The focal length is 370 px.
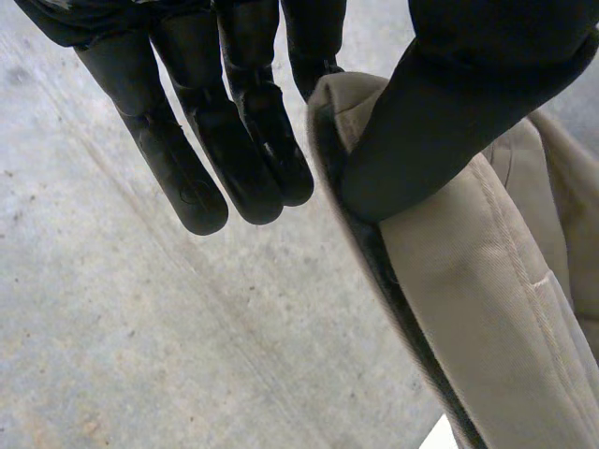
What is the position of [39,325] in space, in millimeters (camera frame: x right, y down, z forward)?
(-414, 155, 578)

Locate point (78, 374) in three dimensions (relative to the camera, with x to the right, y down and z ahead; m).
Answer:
(-0.348, 0.230, 0.569)

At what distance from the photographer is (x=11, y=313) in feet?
1.88

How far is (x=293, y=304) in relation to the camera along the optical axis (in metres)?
0.71

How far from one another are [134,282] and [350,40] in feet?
2.54

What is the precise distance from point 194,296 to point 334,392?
0.31 meters

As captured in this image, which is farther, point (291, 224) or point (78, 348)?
point (291, 224)

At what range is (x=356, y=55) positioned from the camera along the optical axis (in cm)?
93.3

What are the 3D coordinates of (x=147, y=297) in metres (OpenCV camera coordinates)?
(-0.267, 0.123, 0.640)

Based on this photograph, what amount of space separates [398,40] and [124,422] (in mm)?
1055

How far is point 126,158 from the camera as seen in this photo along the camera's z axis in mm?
717

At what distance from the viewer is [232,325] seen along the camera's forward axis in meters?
0.67

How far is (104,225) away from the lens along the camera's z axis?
662mm

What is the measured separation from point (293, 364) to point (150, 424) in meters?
0.25

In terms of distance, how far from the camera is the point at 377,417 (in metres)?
0.68

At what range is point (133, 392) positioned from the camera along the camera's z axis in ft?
1.91

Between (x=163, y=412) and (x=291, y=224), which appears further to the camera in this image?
(x=291, y=224)

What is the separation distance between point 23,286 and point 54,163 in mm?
231

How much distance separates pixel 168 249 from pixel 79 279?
15.1cm

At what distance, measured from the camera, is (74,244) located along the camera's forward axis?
0.64m
